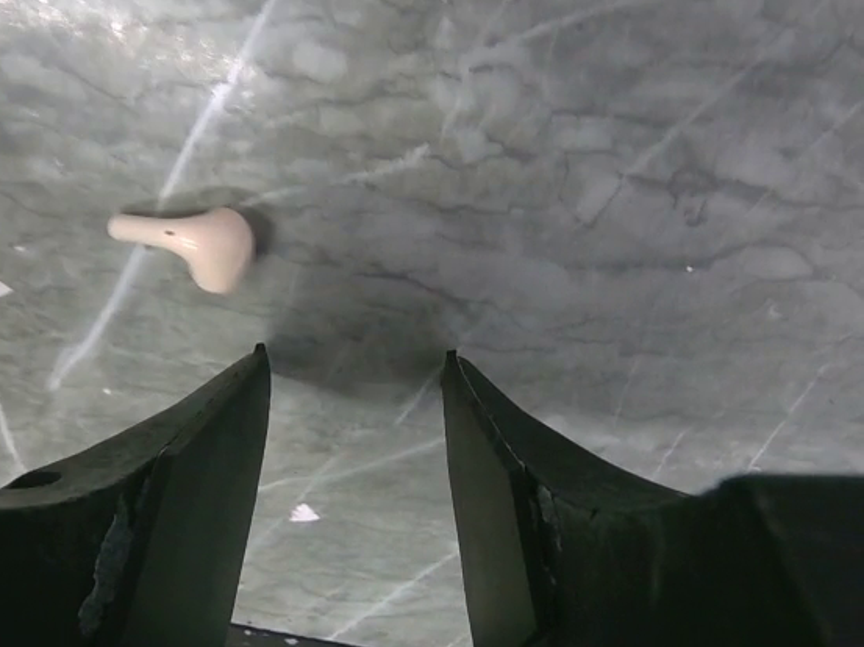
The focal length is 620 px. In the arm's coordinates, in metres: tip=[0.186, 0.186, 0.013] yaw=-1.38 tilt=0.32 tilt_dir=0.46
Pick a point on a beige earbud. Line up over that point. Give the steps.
Beige earbud: at (216, 243)
Spot straight below the gripper: (355, 360)
Error right in the picture ≈ -0.025 m
Error up in the picture ≈ 0.038 m
Picture right, in the arm's axes = (cos(yaw), sin(yaw)) = (cos(-1.38), sin(-1.38)) = (0.190, -0.982)
Picture up, in the arm's axes = (-sin(yaw), cos(yaw)) = (0.982, 0.190)
Move = error right × picture right + error up × picture up = -0.025 × (0.190, -0.982) + 0.038 × (0.982, 0.190) = (0.033, 0.032) m
Goal = tip + move = (0.186, 0.186) + (0.033, 0.032) = (0.219, 0.218) m
Length of the move = √(0.033² + 0.032²) = 0.046 m
Lined up before the move (within 0.02 m)? 0.046 ≥ 0.02, so no
